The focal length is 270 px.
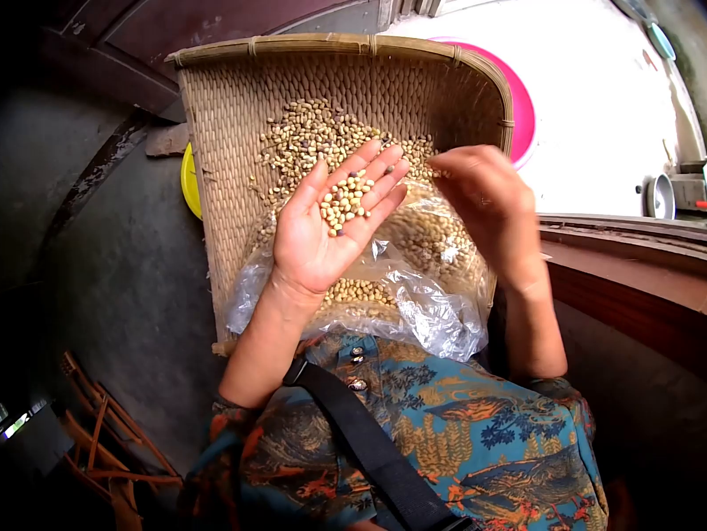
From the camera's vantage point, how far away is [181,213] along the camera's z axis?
83.5 cm

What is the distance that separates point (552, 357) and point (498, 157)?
0.780 feet

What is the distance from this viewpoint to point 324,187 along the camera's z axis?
25.0cm

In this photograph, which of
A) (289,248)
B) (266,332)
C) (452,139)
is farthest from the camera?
(452,139)

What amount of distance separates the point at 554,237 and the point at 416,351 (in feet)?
1.454

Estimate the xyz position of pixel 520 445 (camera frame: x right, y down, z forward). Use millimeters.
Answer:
(124, 137, 143)

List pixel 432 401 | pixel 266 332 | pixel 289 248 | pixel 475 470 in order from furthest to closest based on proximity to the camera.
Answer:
1. pixel 266 332
2. pixel 289 248
3. pixel 432 401
4. pixel 475 470

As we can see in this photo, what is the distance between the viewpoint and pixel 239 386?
0.272 meters

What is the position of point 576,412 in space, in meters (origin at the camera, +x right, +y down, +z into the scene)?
(0.191, 0.130, 0.151)

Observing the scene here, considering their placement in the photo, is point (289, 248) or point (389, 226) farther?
point (389, 226)

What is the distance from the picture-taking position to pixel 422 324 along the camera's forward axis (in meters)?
0.239

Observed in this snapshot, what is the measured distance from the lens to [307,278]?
25.0 centimetres

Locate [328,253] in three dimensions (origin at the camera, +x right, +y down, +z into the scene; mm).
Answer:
(-23, -11, 255)

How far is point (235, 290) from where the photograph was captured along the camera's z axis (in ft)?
1.045

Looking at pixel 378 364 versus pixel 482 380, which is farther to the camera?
pixel 378 364

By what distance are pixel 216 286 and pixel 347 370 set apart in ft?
0.815

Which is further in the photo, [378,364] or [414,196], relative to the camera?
[414,196]

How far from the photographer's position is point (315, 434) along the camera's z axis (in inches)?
7.22

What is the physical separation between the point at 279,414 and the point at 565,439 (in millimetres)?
241

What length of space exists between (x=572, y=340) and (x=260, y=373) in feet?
1.686

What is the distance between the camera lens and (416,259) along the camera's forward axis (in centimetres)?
32.8

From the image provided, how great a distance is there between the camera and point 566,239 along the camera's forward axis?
1.365ft

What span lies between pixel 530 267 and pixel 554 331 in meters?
0.116
